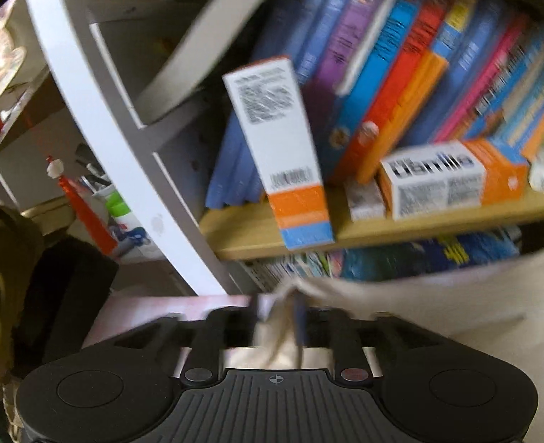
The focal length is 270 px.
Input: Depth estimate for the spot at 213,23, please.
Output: About 15.1cm.
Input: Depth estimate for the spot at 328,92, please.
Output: About 20.8cm.
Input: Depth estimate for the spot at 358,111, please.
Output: About 21.2cm.
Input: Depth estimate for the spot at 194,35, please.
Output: About 15.6cm.
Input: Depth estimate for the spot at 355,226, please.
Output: About 21.1cm.
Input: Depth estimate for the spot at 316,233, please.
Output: About 20.4cm.
